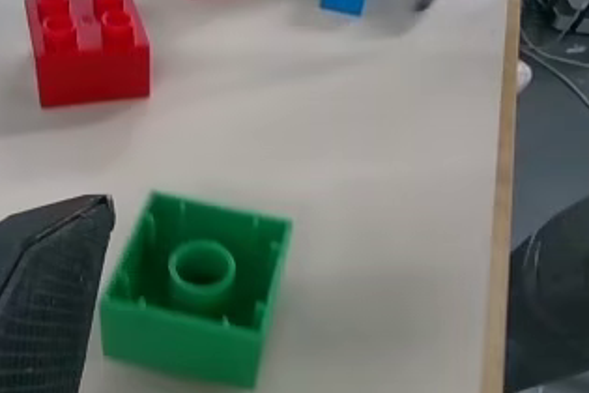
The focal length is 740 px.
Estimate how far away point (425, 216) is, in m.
0.195
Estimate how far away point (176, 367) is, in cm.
14.9
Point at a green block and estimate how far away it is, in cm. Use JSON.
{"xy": [191, 289], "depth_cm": 14.6}
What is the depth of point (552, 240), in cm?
44.3
